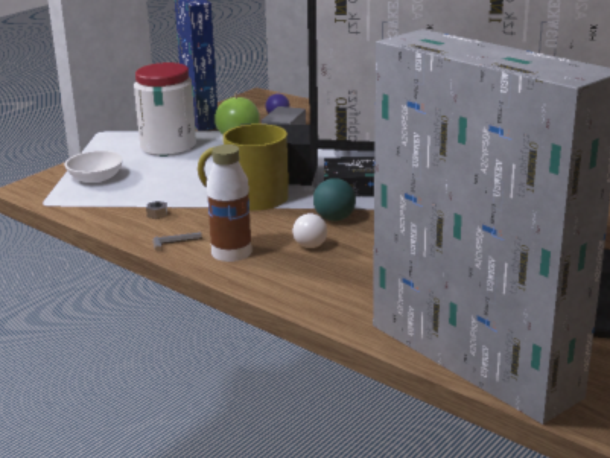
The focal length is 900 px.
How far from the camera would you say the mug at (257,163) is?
1.135 m, roughly.

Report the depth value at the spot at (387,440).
Looks like 1.957 m.

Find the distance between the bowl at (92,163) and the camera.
Roughly 1.295 m.

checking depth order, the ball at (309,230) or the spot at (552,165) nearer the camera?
The spot at (552,165), it seems.

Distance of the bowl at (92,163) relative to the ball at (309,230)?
roughly 0.414 m

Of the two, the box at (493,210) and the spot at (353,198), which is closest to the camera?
The box at (493,210) is the nearer one.

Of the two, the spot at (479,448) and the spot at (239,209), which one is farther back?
Farther: the spot at (479,448)

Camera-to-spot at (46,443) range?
Roughly 1.934 m from the viewpoint.

